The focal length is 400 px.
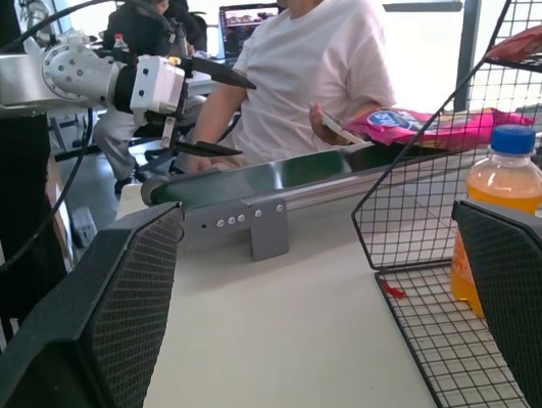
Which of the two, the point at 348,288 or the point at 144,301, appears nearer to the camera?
the point at 144,301

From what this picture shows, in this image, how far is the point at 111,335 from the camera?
2.51 inches

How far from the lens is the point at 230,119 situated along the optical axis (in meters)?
1.00

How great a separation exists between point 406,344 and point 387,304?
4.9 centimetres

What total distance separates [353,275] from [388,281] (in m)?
0.03

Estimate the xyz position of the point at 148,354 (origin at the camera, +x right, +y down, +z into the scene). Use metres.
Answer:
(-0.023, 0.028, 0.078)

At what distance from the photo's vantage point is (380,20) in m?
0.88

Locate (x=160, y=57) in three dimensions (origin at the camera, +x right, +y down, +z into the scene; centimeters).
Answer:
(-10.2, -13.7, 37.5)

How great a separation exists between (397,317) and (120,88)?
33.4 cm

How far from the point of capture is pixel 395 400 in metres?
0.28

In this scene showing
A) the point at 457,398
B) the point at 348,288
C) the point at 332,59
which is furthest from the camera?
the point at 332,59

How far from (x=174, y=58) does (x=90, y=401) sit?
0.38m

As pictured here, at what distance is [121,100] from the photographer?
39.9 centimetres

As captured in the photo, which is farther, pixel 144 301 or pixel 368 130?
pixel 368 130

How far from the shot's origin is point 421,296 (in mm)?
371

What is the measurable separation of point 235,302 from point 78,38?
0.982 feet

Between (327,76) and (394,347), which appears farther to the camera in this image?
(327,76)

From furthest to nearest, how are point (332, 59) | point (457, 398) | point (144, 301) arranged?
point (332, 59) → point (457, 398) → point (144, 301)

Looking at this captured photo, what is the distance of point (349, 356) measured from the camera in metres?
0.32

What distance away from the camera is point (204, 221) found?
0.40 metres

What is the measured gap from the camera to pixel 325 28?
88.9cm

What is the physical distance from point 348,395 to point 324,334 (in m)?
0.06

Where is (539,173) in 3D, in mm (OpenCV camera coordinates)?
(199, -23, 287)
